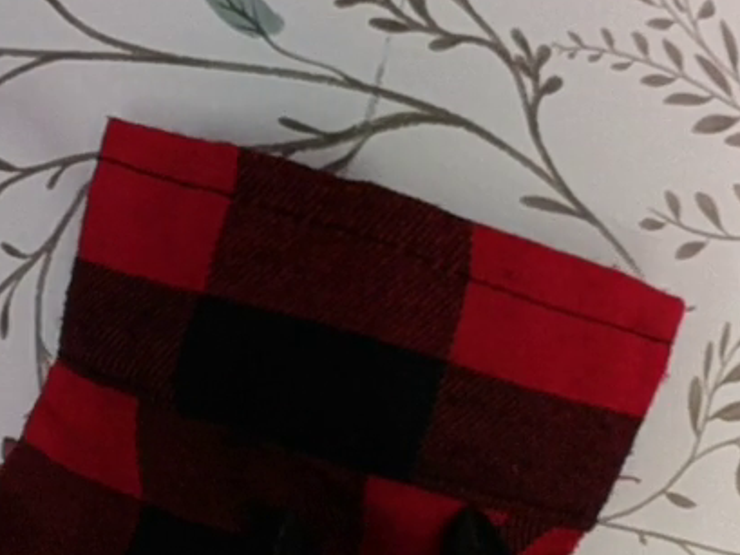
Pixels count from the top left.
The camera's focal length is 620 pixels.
Tell me if the point at (158,13) is nearer to the camera than 20 centimetres. Return a boolean.
True

More than 4.6 centimetres between the camera and the point at (596,46)? Return a boolean.
True

Where along the depth axis is the point at (212,190), counting from the camera? Answer in cm. Leave out the unit.
9.4

